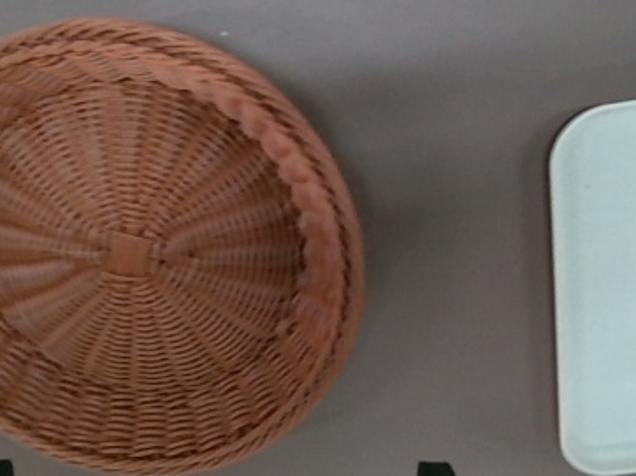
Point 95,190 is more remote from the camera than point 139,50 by 71 mm.
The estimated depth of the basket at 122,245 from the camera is 431 mm.
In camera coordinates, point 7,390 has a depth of 446 mm.
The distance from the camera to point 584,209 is 440 mm.
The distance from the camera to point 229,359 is 459 mm.
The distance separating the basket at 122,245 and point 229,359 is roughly 106 mm.
